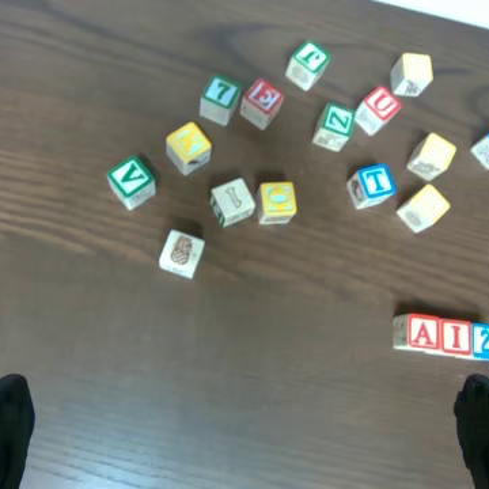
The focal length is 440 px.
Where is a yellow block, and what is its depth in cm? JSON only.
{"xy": [188, 141], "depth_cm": 39.5}
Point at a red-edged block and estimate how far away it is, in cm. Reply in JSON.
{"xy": [457, 330], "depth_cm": 38.6}
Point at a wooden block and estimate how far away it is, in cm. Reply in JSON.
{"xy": [309, 61], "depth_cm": 43.5}
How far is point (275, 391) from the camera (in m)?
0.38
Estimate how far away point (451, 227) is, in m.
0.45
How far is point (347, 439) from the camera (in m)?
0.38
